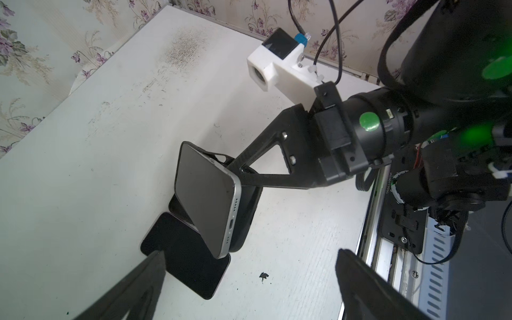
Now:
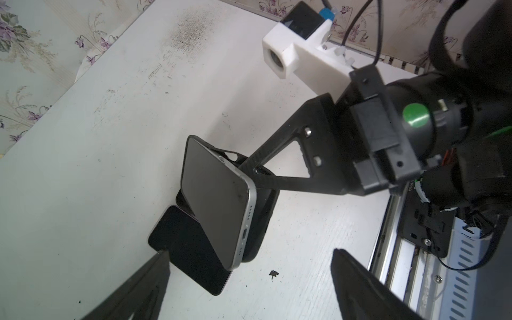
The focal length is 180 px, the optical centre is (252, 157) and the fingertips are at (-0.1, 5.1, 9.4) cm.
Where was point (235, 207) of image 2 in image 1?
[224, 201]
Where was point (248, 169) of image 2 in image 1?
[235, 168]
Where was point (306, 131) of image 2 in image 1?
[283, 135]
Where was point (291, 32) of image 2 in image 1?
[271, 53]
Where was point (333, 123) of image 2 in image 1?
[305, 128]
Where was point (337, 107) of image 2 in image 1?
[308, 115]
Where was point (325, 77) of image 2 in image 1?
[299, 90]
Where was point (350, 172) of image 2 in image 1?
[317, 167]
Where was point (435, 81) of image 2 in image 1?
[384, 94]
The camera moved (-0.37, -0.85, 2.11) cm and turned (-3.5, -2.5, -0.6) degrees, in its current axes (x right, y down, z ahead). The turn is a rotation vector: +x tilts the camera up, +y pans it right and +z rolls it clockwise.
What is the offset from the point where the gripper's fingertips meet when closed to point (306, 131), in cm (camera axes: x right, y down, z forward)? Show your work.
Match in image 1: (283, 135)
Lens distortion: small, but non-square pixels can throw off triangulation
Depth ≈ 13.0 cm
Right of the camera ≈ 3.9 cm
Down from the camera ≈ -1.7 cm
Offset = (right, down, depth) - fingertips = (3.9, -1.7, 13.0) - (-0.1, 5.1, 9.4) = (4.0, -6.8, 3.6) cm
Between the fingers? no
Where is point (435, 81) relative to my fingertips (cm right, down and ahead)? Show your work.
Match in image 1: (384, 94)
Lens distortion: small
With the camera's turn undone = (384, 94) rotated by (3.5, 2.5, 0.6) degrees = (401, 80)
Shift in x = 401 - 435 = -34 px
Pixels from centre = 401 - 252 = 149 px
Depth = (focal length × move right - pixels from centre × move ahead) / shift = (180 × (-0.37) - 149 × 2.11) / (-34) = (-66.6 - 314.39) / (-34) = -380.99 / (-34) = 11.2 cm
Right of the camera ≈ 11.4 cm
Down from the camera ≈ -4.4 cm
Offset = (right, down, depth) - fingertips = (11.4, -4.4, 11.2) - (-0.1, 5.1, 9.4) = (11.5, -9.5, 1.8) cm
Between the fingers? no
